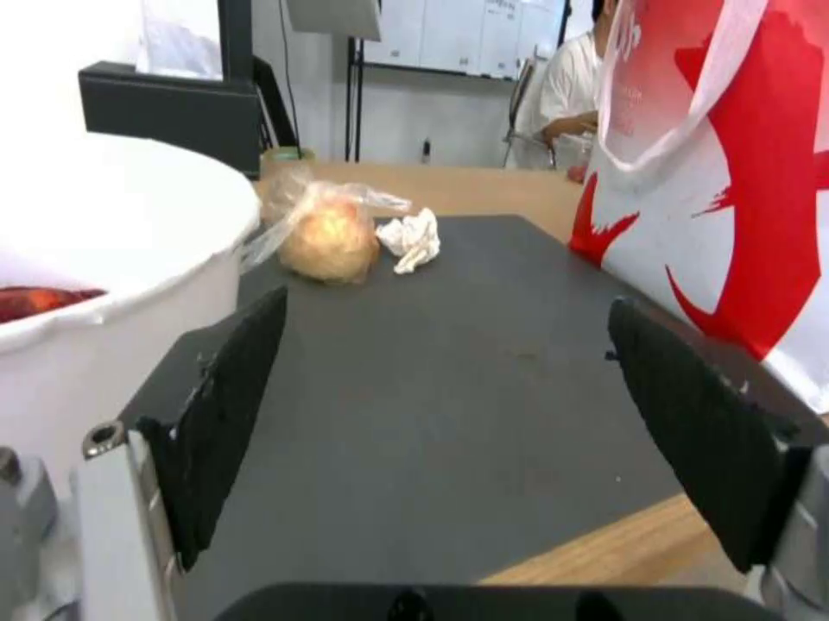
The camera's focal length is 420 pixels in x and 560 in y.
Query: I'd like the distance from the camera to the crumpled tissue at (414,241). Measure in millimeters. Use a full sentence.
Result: The depth of the crumpled tissue at (414,241) is 416 mm.
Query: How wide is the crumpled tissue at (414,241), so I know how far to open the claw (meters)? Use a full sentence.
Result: To fit around the crumpled tissue at (414,241), the fingers should spread 0.053 m.
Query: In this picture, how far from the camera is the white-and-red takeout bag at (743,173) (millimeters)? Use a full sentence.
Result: The estimated depth of the white-and-red takeout bag at (743,173) from the camera is 319 mm.
